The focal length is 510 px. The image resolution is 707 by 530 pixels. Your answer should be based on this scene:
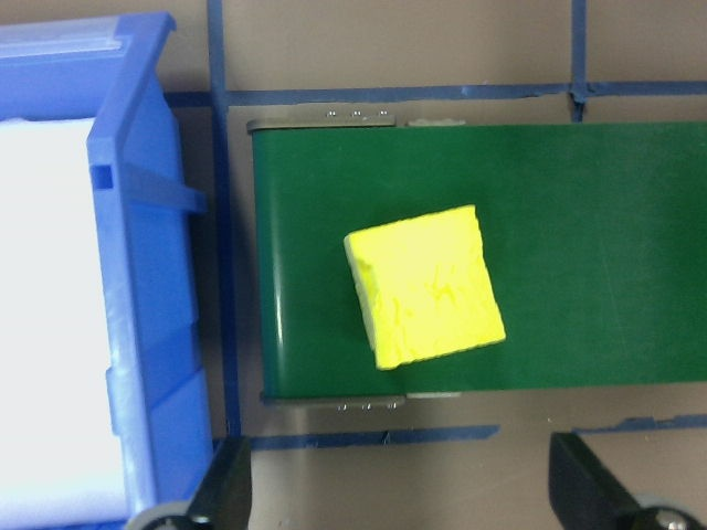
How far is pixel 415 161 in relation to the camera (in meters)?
0.282

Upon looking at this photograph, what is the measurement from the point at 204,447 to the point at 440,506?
6.54 inches

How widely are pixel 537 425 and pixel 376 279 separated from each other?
0.583ft

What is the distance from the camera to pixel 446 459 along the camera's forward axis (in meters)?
0.355

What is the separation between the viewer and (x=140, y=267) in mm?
235

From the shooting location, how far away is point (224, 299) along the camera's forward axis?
1.138 feet

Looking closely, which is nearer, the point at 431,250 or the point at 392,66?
the point at 431,250

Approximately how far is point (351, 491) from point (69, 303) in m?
0.222

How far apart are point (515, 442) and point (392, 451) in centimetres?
8.6

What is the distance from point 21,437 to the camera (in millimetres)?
309

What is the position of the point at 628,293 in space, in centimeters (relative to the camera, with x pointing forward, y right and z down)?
(28.8, 15.2, 1.6)

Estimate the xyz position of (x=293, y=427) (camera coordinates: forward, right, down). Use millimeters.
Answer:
(352, -45, 112)

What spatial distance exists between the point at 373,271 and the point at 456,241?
0.154ft

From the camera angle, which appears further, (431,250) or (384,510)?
(384,510)

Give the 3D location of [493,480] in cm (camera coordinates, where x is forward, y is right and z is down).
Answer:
(35.6, 9.4, 15.0)

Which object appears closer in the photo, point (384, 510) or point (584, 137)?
point (584, 137)

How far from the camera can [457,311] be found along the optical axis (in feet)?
0.885

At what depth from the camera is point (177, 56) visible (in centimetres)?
34.0

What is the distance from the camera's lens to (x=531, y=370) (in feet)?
0.940

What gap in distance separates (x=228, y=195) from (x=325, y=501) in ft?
0.724

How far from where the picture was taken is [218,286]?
1.137ft
